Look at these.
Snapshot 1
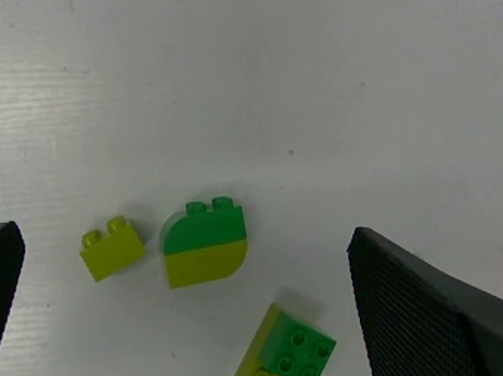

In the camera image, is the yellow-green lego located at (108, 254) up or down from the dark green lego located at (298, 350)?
up
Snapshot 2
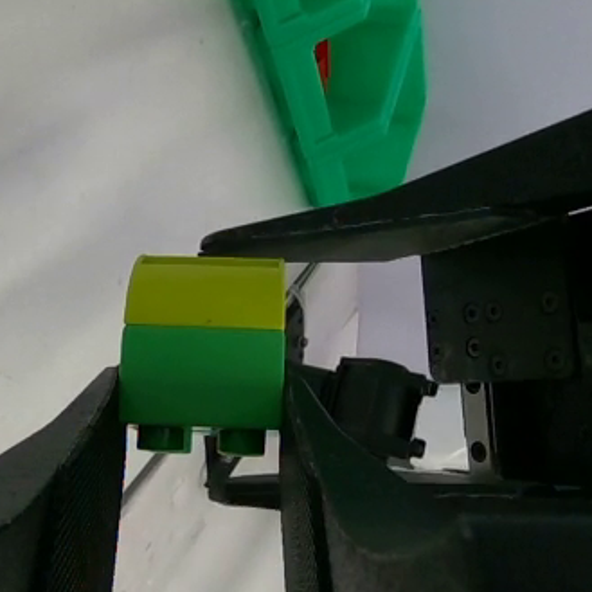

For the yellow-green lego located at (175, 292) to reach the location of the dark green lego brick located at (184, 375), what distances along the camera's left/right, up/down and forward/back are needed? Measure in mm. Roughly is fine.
right by 2, down by 16, back by 5
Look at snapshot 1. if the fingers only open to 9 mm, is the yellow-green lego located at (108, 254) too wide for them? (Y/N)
Y.
